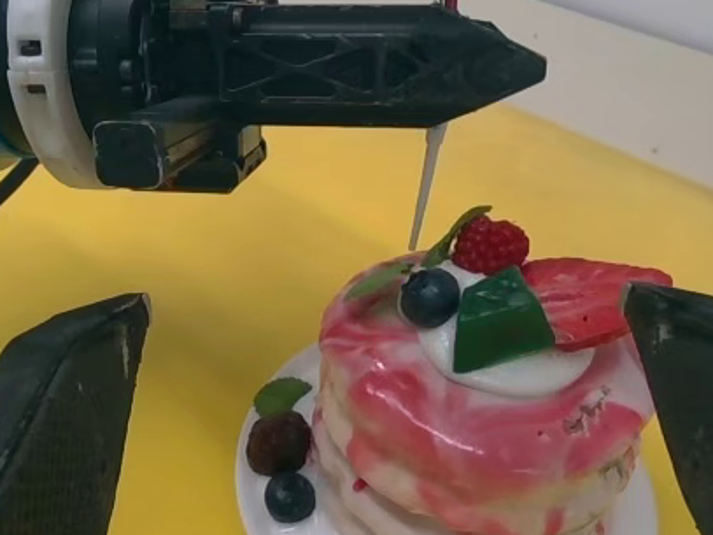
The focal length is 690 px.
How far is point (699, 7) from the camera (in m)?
0.591
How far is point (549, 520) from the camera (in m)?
0.157
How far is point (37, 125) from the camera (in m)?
0.159
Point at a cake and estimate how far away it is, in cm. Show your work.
Pixel: (484, 409)
Opposite edges: (321, 361), (631, 474)
Size in the image = sqrt((631 - 321)^2 + (474 - 361)^2) = 330 px
Actual size ≈ 8.0 cm
Depth = focal length * actual size / size in the image = 690 * 8.0 / 330 = 16.7 cm
